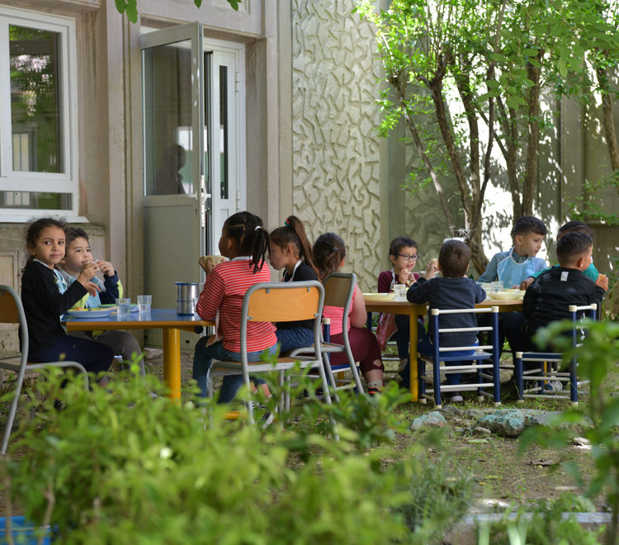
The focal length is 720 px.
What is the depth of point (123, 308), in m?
3.37
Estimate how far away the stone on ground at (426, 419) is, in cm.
354.3
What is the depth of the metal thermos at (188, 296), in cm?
348.8
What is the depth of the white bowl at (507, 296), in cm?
435.2
